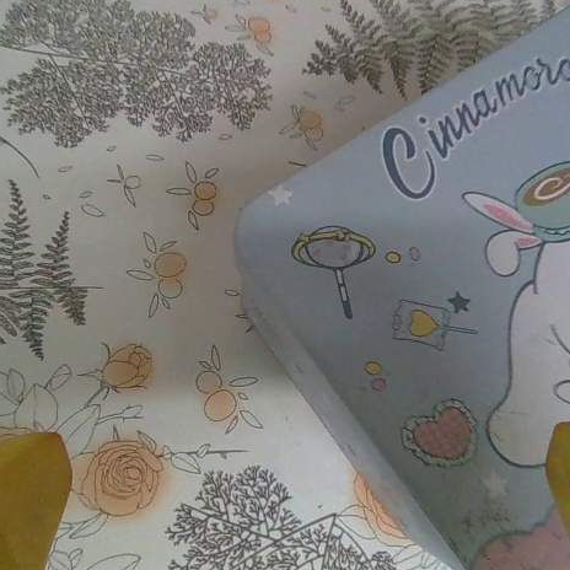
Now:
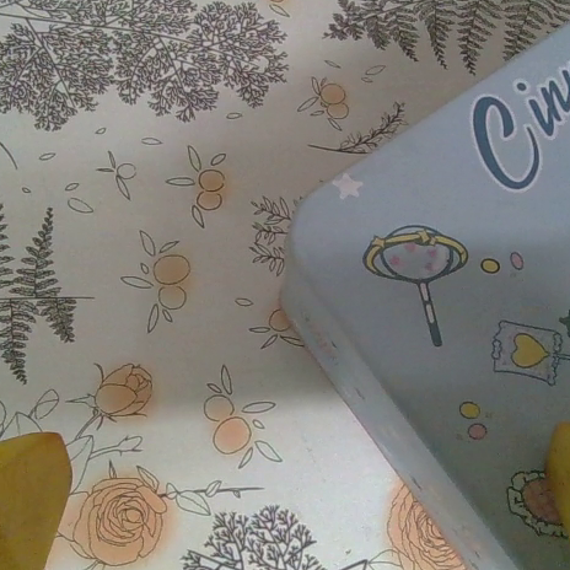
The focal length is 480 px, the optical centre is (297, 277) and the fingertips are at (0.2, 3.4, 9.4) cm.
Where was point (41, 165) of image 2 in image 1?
[59, 176]
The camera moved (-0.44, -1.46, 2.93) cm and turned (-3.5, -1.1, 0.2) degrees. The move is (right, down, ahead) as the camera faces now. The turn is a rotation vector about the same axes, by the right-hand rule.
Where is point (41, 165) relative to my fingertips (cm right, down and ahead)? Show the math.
Same point in image 1: (59, 176)
Lens distortion: small
Corrected for the turn = (59, 176) rotated by (3.5, 1.1, -0.2) degrees = (67, 147)
Parallax in x = 67 - 41 = 26 px
Pixels from centre = 67 - 297 = -230 px
Depth = (focal length × move right - pixels from centre × move ahead) / parallax = (480 × (-0.44) - (-230) × 2.93) / 26 = (-211.2 - (-673.9)) / 26 = 462.7 / 26 = 17.8 cm
Right of the camera = (x - centre x) × depth / focal length = (41 - 297) × 17.8 / 480 = -9.5 cm
Down from the camera = (y - centre y) × depth / focal length = (165 - 277) × 17.8 / 480 = -4.2 cm
Offset = (right, down, depth) - fingertips = (-9.5, -4.2, 17.8) - (0.2, 3.4, 9.4) = (-9.7, -7.6, 8.4) cm
Would the fingertips close on that exact spot? no
